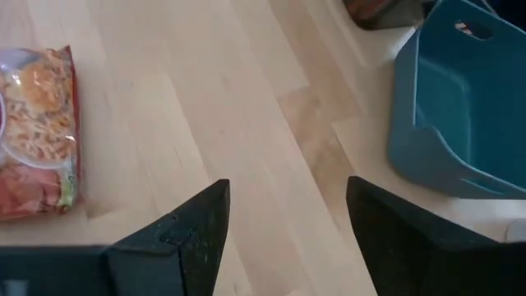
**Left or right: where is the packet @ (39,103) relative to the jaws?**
Left.

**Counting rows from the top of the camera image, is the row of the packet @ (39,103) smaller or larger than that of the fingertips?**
Smaller.

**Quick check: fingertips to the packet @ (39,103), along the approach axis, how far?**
3.4 inches.

